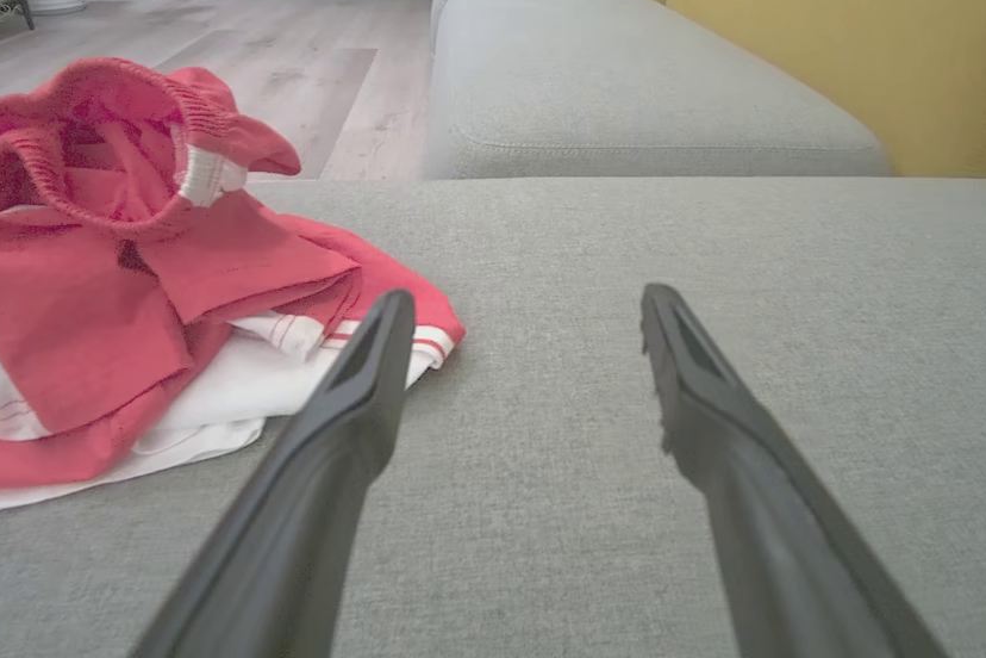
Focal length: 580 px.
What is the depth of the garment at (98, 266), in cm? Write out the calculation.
True size ~ 15.5 cm
Edge pixels: (36, 89), (168, 467)
Size in pixels = sqrt((168 - 36)**2 + (467 - 89)**2) = 400 px
Depth = focal length * true size / size in pixels = 580 * 15.5 / 400 = 22.5 cm
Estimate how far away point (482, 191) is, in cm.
45.2
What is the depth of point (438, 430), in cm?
24.3
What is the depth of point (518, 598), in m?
0.191
